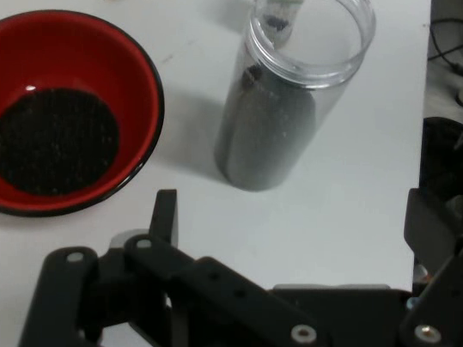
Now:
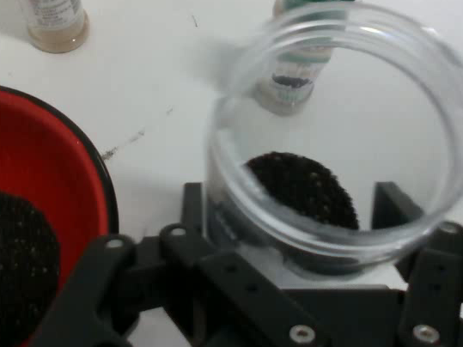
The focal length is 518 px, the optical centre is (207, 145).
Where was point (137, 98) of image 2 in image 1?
[167, 33]
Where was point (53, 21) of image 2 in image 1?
out of view
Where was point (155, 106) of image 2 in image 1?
[181, 39]
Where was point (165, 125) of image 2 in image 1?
[187, 52]
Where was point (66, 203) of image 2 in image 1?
[124, 96]
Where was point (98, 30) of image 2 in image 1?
out of view
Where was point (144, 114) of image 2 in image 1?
[173, 44]
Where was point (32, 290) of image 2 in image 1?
[102, 150]
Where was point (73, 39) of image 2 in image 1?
out of view
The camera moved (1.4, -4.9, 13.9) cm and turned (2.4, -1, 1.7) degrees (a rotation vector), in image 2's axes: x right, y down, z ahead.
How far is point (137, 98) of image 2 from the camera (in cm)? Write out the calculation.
Match in image 1: (167, 33)
Lens distortion: small
Without the rotation = (167, 33) rotated by (-2.4, 1, -1.7) degrees = (173, 57)
Shift in y = 57 − 98 = -41 px
Pixels from centre = 57 − 145 = -88 px
Depth = (focal length × move down − pixels from centre × move ahead) / shift = (518 × (-4.9) − (-88) × 13.9) / (-41) = (-2538.2 − (-1223.2)) / (-41) = -1315 / (-41) = 32.1 cm
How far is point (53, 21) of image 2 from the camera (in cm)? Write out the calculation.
Match in image 1: out of view, so can't triangulate
Depth by eye ≈ 31.1 cm
